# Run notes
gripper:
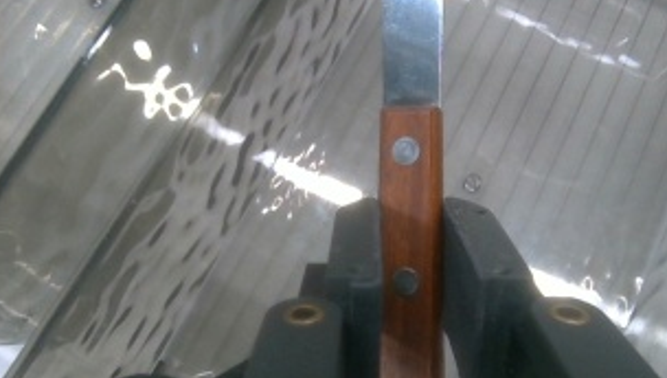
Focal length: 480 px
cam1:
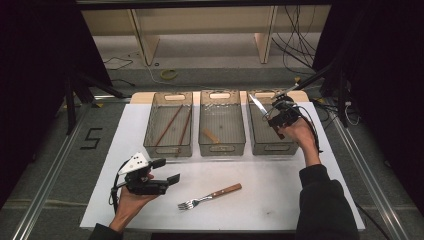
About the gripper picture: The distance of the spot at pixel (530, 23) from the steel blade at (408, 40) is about 14cm.
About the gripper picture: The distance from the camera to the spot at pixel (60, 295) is 11cm.
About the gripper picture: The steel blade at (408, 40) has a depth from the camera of 9cm.
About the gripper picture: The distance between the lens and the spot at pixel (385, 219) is 8cm.
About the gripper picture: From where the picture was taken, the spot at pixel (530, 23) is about 20cm away.
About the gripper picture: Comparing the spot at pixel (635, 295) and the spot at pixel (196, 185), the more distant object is the spot at pixel (635, 295).
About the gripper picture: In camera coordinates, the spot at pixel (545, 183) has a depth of 18cm.
